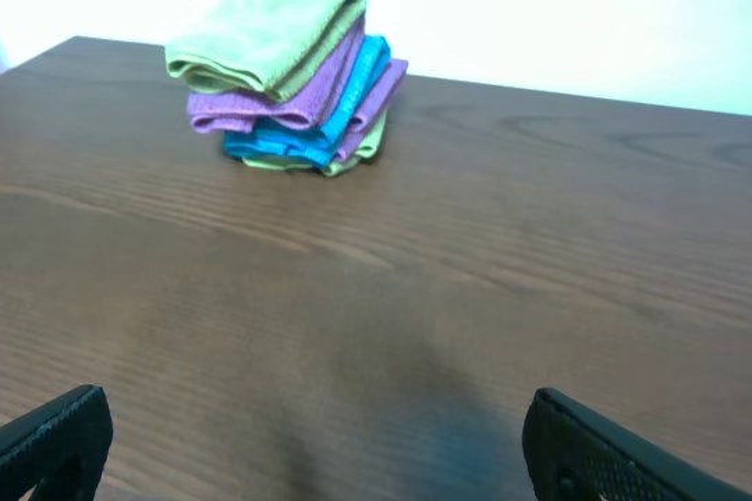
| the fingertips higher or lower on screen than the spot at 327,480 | higher |
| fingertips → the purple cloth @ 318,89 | 11.3 in |
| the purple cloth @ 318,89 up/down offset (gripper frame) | 1.3 in up |
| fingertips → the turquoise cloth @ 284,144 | 12.0 in |
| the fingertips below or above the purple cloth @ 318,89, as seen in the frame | below |
